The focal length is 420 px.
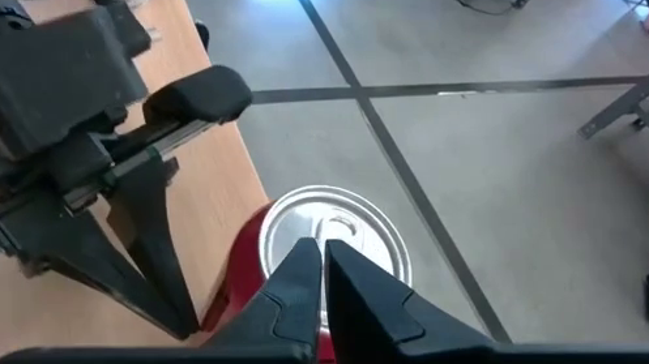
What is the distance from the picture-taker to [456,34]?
2.614 meters

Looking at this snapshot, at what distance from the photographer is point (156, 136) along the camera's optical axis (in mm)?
197

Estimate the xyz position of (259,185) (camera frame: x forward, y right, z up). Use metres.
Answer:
(0.296, -0.046, -0.003)

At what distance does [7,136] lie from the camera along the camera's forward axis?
118 mm

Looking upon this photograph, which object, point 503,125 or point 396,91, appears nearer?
point 396,91

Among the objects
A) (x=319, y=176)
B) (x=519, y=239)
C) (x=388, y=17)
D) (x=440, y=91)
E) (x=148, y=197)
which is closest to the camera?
(x=148, y=197)

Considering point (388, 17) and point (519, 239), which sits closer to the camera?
point (519, 239)

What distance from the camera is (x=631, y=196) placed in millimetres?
2303

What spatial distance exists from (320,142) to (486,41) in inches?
62.54

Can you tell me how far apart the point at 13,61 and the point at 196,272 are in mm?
156

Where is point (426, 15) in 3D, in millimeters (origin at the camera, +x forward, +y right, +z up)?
(2618, 608, 1006)

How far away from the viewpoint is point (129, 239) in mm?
188

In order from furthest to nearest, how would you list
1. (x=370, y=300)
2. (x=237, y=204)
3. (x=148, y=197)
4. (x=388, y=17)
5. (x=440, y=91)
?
1. (x=388, y=17)
2. (x=440, y=91)
3. (x=237, y=204)
4. (x=148, y=197)
5. (x=370, y=300)

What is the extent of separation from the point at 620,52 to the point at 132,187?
13.187 ft

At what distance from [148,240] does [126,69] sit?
79mm

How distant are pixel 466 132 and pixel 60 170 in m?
2.117

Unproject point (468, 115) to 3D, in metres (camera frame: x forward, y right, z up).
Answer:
(2.188, 0.713, 0.332)

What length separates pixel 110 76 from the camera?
134mm

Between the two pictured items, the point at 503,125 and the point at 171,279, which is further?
the point at 503,125

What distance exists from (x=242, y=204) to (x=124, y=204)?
110mm

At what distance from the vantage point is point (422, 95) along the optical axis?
84.34 inches

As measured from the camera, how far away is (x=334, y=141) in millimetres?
1744

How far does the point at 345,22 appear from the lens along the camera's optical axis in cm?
226.6
